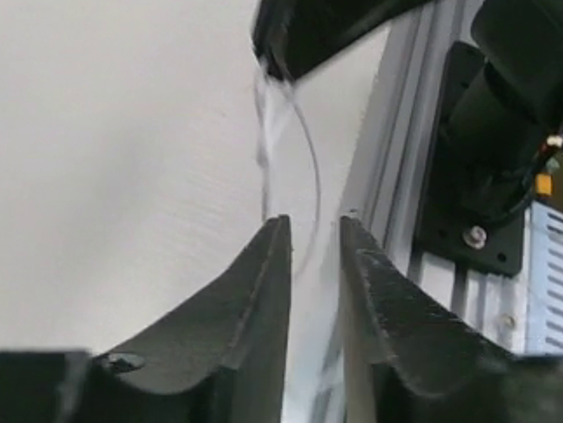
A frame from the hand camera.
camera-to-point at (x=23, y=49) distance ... 41.4cm
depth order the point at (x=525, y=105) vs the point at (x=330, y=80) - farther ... the point at (x=330, y=80)
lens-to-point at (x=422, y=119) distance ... 47.5cm
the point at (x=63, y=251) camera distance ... 35.2cm
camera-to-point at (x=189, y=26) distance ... 46.2cm
